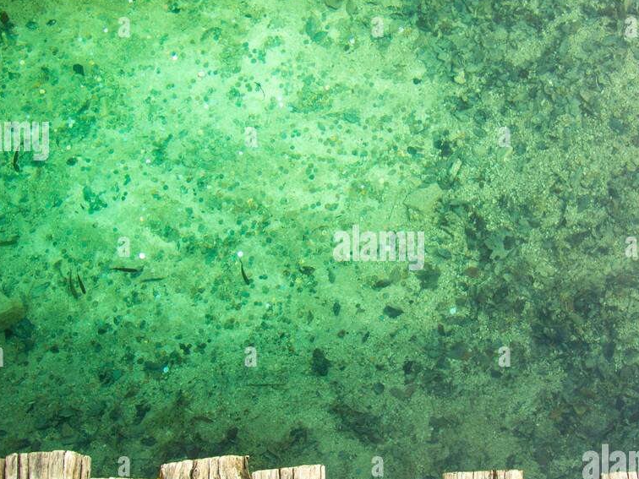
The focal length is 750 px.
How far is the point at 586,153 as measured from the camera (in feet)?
13.2

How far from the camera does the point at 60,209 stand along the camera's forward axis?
4.17 m

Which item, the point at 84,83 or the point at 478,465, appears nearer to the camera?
the point at 478,465

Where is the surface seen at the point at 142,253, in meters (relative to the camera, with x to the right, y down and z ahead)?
(-0.94, 0.08, 4.09)

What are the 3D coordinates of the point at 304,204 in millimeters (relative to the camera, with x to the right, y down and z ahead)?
(-76, -184, 4071)

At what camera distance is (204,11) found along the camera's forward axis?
4.37 m

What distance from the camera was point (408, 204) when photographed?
13.2 feet

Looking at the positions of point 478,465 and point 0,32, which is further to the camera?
point 0,32

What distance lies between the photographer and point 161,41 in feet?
14.2

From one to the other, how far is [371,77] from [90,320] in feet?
6.60

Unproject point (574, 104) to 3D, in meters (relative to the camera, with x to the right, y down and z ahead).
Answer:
(1.41, -0.75, 4.09)

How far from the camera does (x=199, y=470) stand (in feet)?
8.85

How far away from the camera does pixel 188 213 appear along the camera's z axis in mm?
4106

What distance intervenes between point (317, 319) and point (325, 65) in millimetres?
1429

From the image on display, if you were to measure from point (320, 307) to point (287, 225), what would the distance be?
1.58 ft

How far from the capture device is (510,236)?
3.95m

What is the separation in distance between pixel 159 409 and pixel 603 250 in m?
2.48

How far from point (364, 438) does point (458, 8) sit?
2443 millimetres

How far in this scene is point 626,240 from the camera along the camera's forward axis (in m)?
3.90

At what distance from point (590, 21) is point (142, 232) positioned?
9.05 ft
